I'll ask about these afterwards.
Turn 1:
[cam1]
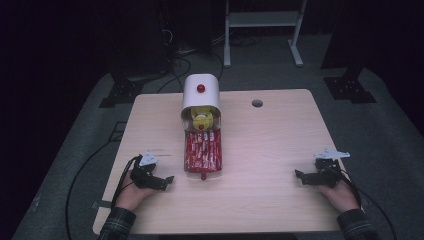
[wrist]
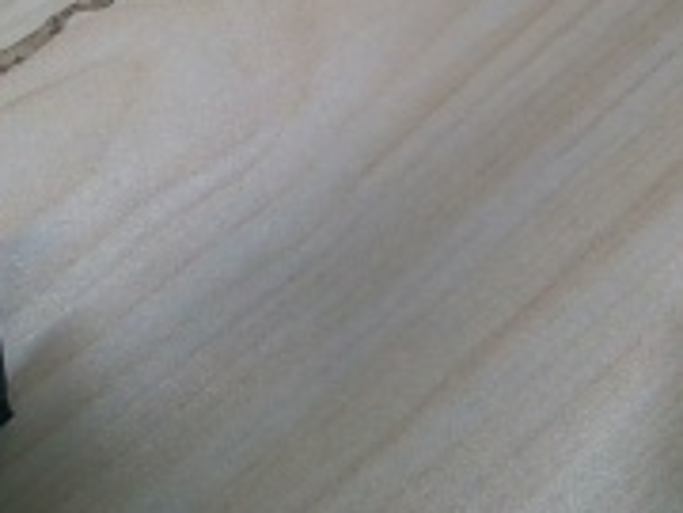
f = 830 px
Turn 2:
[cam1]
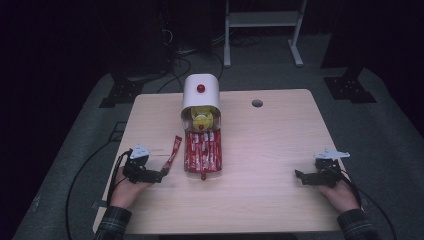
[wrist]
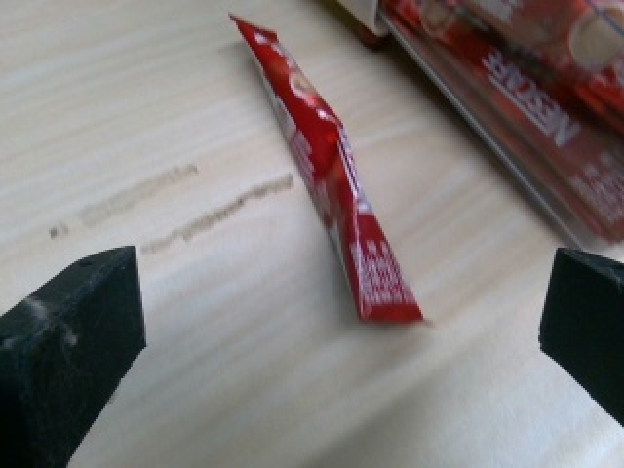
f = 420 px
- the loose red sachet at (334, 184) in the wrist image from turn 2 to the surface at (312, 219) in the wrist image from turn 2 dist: 1.7 centimeters.
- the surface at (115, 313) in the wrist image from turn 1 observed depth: 10.1 centimeters.
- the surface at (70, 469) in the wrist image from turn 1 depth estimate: 9.4 centimeters.
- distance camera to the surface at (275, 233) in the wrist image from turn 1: 10.5 centimeters.
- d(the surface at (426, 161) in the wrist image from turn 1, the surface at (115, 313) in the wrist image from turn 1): 4.4 centimeters.
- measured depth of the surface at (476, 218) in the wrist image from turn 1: 10.6 centimeters.
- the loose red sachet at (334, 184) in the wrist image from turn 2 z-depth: 14.4 centimeters.
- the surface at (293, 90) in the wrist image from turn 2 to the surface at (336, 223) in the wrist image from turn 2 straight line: 6.1 centimeters.
